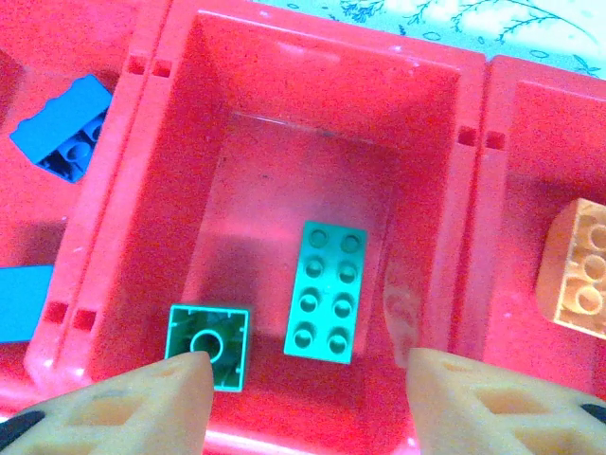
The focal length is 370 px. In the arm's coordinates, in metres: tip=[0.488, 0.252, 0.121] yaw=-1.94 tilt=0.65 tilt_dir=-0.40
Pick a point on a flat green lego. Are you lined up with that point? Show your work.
Flat green lego: pixel (327, 291)
Where the gripper would land if it went straight down: (304, 340)
Offset right in the picture ≈ 0.012 m
Offset up in the picture ≈ 0.023 m
Picture right, in the arm's axes = (cos(yaw), sin(yaw)) = (cos(-1.94), sin(-1.94)) = (-0.361, -0.933)
Picture up, in the arm's axes = (-sin(yaw), cos(yaw)) = (0.933, -0.361)
Move = offset right * picture right + offset up * picture up = 0.012 * (-0.361, -0.933) + 0.023 * (0.933, -0.361) = (0.017, -0.019) m
Goal = tip + move = (0.488, 0.252) + (0.017, -0.019) = (0.505, 0.233) m
Length of the move = sqrt(0.017^2 + (-0.019)^2) = 0.025 m
Lined up (within 0.02 m)? 0.025 >= 0.02, so no
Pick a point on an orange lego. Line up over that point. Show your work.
Orange lego: pixel (576, 268)
Where the gripper would land if it went straight down: (304, 340)
Offset right in the picture ≈ 0.135 m
Offset up in the picture ≈ 0.031 m
Picture right, in the arm's axes = (cos(yaw), sin(yaw)) = (cos(-1.94), sin(-1.94)) = (-0.361, -0.933)
Picture up, in the arm's axes = (-sin(yaw), cos(yaw)) = (0.933, -0.361)
Move = offset right * picture right + offset up * picture up = 0.135 * (-0.361, -0.933) + 0.031 * (0.933, -0.361) = (-0.020, -0.137) m
Goal = tip + move = (0.488, 0.252) + (-0.020, -0.137) = (0.468, 0.115) m
Length of the move = sqrt((-0.020)^2 + (-0.137)^2) = 0.138 m
Lined up before the move (within 0.02 m)? 0.138 >= 0.02, so no
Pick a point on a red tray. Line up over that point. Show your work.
Red tray: pixel (284, 38)
Where the gripper would land if it went straight down: (304, 340)
Offset right in the picture ≈ -0.007 m
Offset up in the picture ≈ 0.114 m
Picture right, in the arm's axes = (cos(yaw), sin(yaw)) = (cos(-1.94), sin(-1.94)) = (-0.361, -0.933)
Picture up, in the arm's axes = (-sin(yaw), cos(yaw)) = (0.933, -0.361)
Move = offset right * picture right + offset up * picture up = -0.007 * (-0.361, -0.933) + 0.114 * (0.933, -0.361) = (0.109, -0.035) m
Goal = tip + move = (0.488, 0.252) + (0.109, -0.035) = (0.597, 0.217) m
Length of the move = sqrt(0.109^2 + (-0.035)^2) = 0.114 m
Lined up before the move (within 0.02 m)? 0.114 >= 0.02, so no
